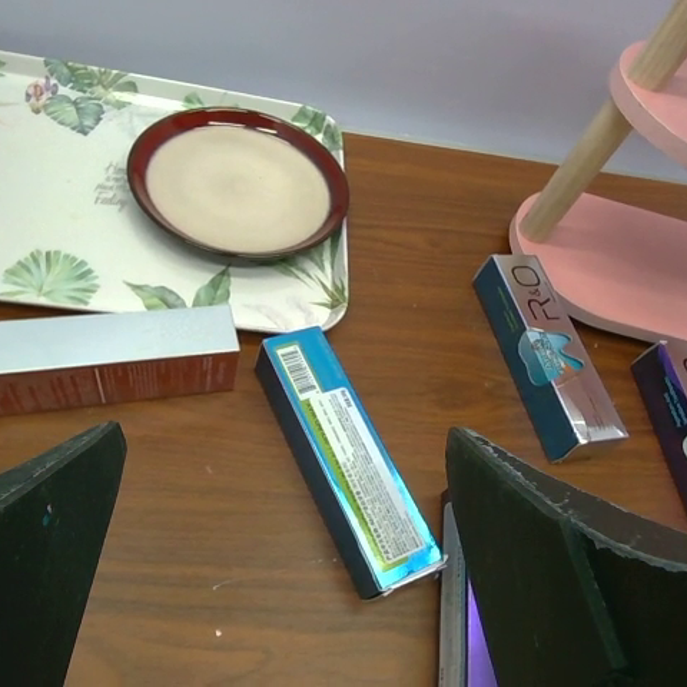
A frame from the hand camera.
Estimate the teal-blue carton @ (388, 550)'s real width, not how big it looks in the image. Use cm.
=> 6.0 centimeters.
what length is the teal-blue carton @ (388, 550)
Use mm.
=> 187 millimeters.
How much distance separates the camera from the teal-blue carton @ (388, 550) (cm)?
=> 34.2 centimeters.
